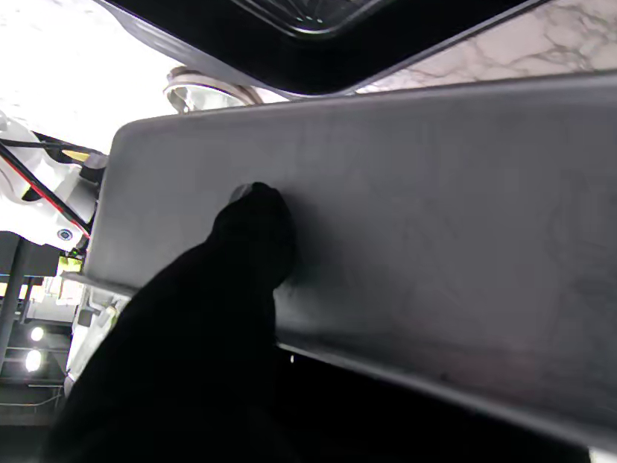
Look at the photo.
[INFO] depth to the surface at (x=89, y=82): 0.579 m
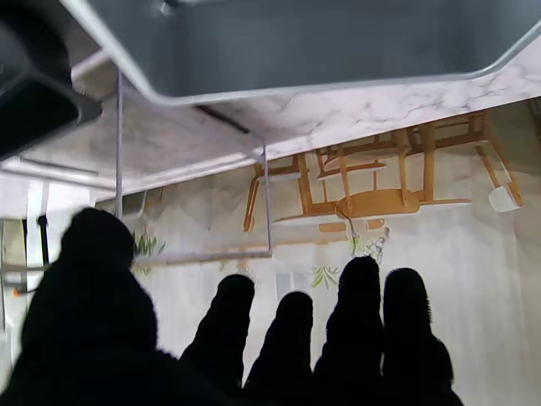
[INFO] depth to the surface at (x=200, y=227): 0.889 m
